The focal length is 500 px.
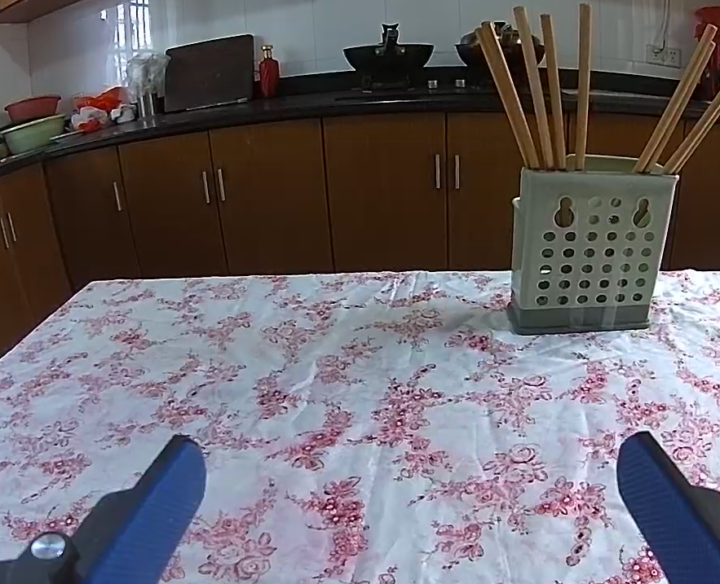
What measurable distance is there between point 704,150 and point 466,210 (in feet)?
2.791

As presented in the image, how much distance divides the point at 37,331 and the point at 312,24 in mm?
1799

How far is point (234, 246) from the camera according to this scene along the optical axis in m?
1.684

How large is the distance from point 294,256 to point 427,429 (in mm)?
1403

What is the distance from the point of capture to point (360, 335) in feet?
1.411

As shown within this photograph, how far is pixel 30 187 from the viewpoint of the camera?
5.193ft

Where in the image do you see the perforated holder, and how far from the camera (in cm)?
(588, 260), 37.6 cm

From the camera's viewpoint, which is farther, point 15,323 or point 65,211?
point 65,211

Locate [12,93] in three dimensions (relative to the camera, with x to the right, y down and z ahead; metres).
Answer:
(-1.803, -1.007, 1.960)

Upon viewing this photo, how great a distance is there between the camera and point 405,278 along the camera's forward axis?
0.529m

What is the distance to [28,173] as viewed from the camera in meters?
1.564

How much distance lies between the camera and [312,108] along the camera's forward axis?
1.465 m

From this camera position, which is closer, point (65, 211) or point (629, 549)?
point (629, 549)

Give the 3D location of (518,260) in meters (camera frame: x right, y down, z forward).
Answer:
(0.131, -0.027, 0.401)

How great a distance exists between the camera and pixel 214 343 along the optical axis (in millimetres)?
434

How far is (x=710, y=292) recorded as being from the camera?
0.450m

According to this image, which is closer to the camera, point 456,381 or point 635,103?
point 456,381

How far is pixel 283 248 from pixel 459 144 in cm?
66.7
